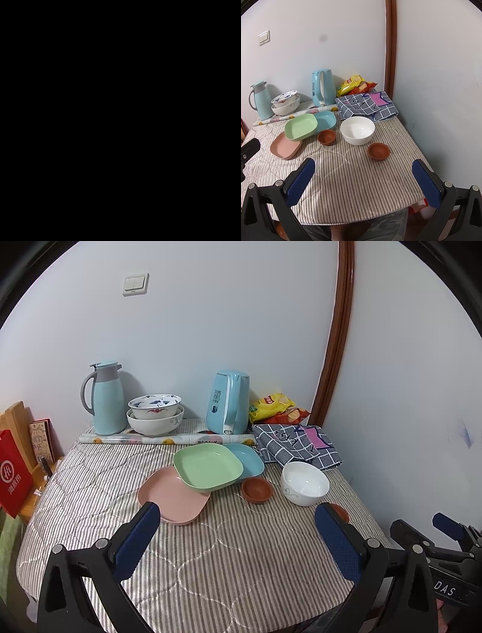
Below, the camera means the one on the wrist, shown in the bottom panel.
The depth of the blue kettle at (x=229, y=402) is 49.9 cm.
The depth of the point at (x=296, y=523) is 37.0 cm.
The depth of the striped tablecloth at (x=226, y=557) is 28.5 cm.
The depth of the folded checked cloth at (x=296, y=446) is 56.1 cm.
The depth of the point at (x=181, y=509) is 35.2 cm.
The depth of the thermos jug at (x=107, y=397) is 46.0 cm.
